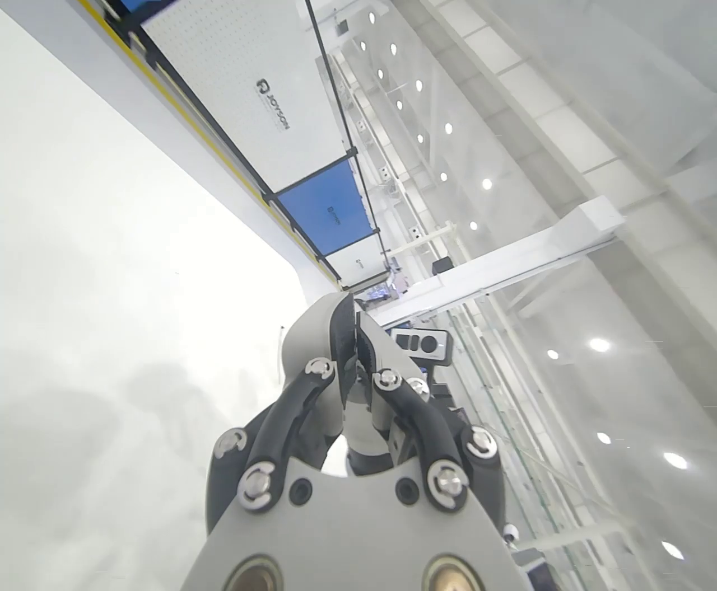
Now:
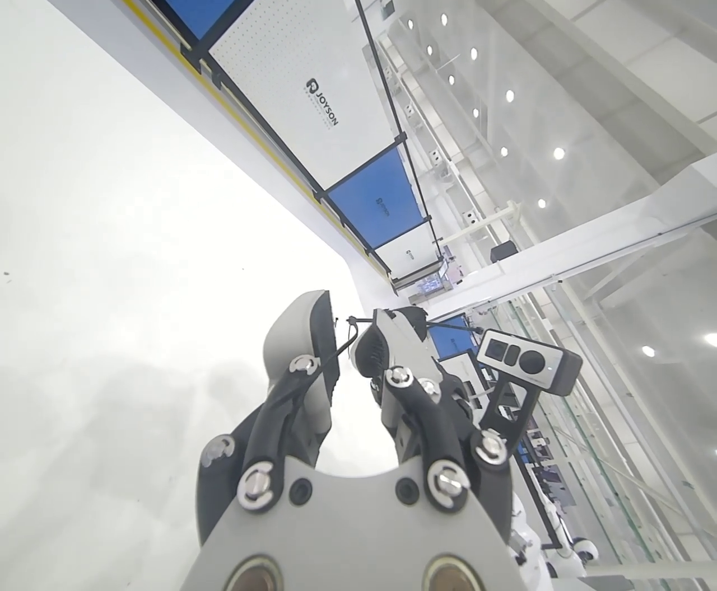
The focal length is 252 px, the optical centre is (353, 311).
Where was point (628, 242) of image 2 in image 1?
[539, 263]
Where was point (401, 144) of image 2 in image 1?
[352, 157]
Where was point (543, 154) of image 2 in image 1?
[474, 183]
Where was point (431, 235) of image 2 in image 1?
[380, 247]
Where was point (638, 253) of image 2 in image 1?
[547, 272]
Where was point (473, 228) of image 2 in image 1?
[417, 242]
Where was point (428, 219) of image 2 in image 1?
[377, 231]
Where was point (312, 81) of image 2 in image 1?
[263, 82]
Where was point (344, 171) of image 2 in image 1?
[295, 176]
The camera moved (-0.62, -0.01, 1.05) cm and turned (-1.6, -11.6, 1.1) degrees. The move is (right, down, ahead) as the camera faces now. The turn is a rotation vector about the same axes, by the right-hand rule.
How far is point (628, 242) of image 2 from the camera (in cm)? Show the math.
Same point in image 1: (539, 263)
Lens distortion: too large to triangulate
Estimated depth ≈ 288.0 cm
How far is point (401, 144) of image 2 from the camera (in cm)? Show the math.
Same point in image 1: (352, 157)
Lens distortion: small
Corrected for the turn = (352, 157) rotated by (1.6, 11.6, -1.1) degrees = (401, 144)
Disparity in x = 401 - 401 = 0 px, too small to triangulate
Estimated depth ≈ 223.6 cm
